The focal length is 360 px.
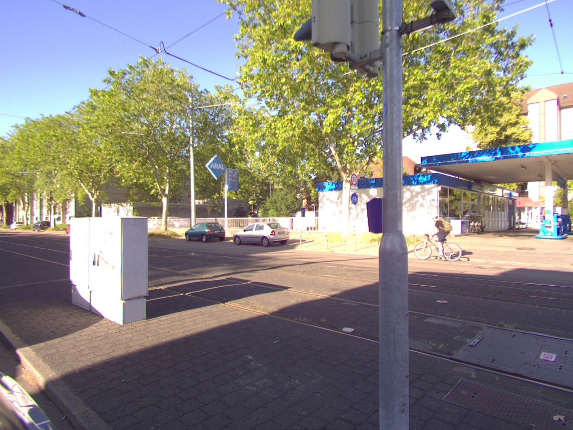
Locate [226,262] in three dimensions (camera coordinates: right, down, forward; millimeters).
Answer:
(-1953, 1486, 11692)

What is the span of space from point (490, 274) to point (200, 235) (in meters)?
20.6

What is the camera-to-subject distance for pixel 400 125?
192cm

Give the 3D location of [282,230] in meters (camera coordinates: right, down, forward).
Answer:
(-0.22, 0.92, 21.49)

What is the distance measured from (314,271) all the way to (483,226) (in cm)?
2248

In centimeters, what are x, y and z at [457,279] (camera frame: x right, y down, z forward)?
(381, 140, 785)

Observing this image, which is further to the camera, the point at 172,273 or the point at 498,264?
the point at 498,264

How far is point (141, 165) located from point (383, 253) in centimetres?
2825

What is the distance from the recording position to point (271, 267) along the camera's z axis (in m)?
10.1

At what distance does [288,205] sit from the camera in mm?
31342

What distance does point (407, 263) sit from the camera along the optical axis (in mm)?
11798

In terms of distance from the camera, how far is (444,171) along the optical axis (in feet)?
82.2

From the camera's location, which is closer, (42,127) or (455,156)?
(455,156)

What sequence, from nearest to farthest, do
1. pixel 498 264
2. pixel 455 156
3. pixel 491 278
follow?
pixel 491 278 → pixel 498 264 → pixel 455 156

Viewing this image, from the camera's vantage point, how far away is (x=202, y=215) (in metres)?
53.1

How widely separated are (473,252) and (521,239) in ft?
23.2

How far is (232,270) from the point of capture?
973 centimetres

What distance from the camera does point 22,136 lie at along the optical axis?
51561 mm

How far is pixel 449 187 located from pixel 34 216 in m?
88.5

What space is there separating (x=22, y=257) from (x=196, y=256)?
23.2 feet

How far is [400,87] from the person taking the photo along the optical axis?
1.85 meters

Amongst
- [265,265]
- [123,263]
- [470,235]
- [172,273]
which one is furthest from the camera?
[470,235]

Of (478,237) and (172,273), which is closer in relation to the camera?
(172,273)
